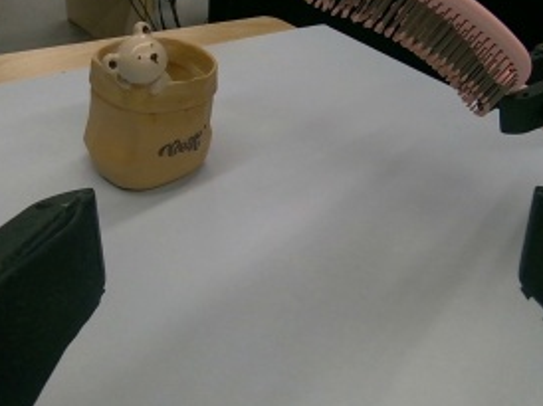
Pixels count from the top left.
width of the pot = 2.9 inches
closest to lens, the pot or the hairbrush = the hairbrush
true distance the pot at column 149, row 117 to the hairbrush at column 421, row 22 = 6.1 inches
